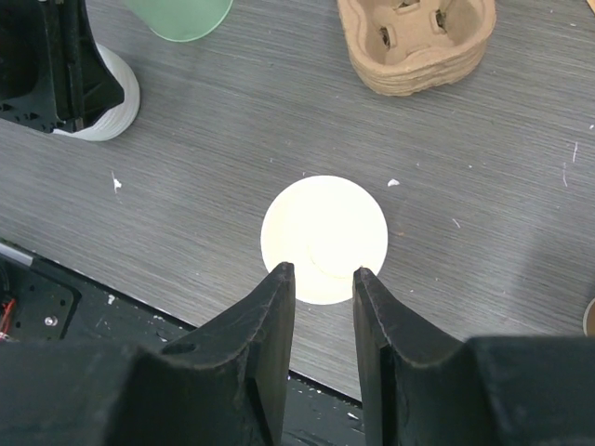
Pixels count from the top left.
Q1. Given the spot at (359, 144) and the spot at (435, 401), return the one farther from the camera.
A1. The spot at (359, 144) is further away.

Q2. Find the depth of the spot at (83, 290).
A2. The depth is 426 mm.

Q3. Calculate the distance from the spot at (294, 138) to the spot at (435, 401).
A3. Roughly 351 mm in a straight line.

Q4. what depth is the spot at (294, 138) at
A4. 382 mm, roughly.

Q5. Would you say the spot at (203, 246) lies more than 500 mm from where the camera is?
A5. No

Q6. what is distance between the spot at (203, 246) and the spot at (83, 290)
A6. Roughly 139 mm.

